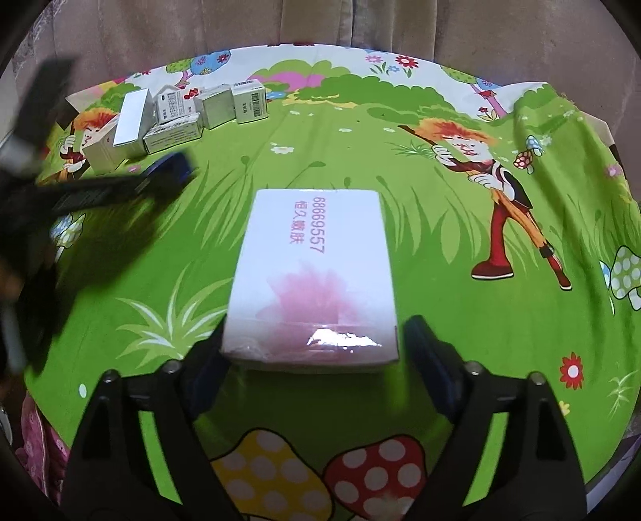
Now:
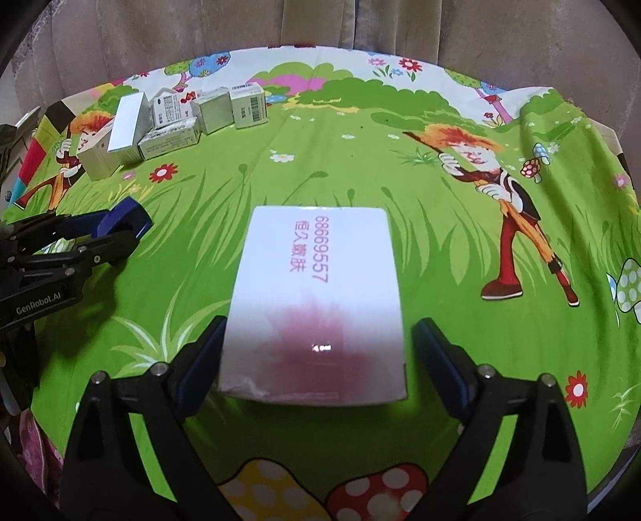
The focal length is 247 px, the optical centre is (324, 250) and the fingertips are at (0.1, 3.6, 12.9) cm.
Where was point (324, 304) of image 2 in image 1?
[321, 272]
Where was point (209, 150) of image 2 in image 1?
[212, 144]
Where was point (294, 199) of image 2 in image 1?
[294, 186]
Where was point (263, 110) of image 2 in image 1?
[264, 106]
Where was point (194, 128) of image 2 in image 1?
[197, 123]
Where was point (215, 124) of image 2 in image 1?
[218, 119]
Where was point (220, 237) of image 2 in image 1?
[224, 222]
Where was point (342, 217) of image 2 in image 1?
[338, 198]
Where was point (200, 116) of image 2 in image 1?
[203, 112]
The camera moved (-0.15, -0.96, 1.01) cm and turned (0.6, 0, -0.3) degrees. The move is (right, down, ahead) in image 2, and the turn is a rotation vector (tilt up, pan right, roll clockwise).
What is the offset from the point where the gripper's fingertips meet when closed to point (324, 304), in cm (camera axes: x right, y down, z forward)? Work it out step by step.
Match in image 1: (321, 272)
Lens distortion: small
Corrected for the turn = (321, 272) rotated by (-0.6, 0, 0.3) degrees = (321, 275)
Shift in y = 275 − 304 = -29 px
Pixels from centre = 275 − 250 = 25 px
Depth = (focal length × move down − pixels from centre × move ahead) ÷ shift = (247 × (-0.96) − 25 × 1.01) ÷ (-29) = (-237.12 − 25.25) ÷ (-29) = -262.37 ÷ (-29) = 9.0 cm
Right of the camera = (x − centre x) × depth ÷ focal length = (324 − 324) × 9.0 ÷ 247 = 0.0 cm
Down from the camera = (y − centre y) × depth ÷ focal length = (304 − 250) × 9.0 ÷ 247 = 2.0 cm
Offset = (right, down, depth) − fingertips = (0.0, 2.0, 9.0) − (0.1, 3.6, 12.9) = (-0.1, -1.6, -3.9) cm
If I closed now, would that point be between the fingertips? no
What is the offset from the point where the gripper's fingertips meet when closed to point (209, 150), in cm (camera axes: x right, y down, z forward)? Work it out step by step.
Match in image 1: (212, 144)
Lens distortion: too large to triangulate
Depth ≈ 22.1 cm
Right of the camera ≈ -11.9 cm
Down from the camera ≈ -10.3 cm
Offset = (right, down, depth) − fingertips = (-11.9, -10.3, 22.1) − (0.1, 3.6, 12.9) = (-12.0, -13.9, 9.2) cm
If I closed now, would that point be between the fingertips? no
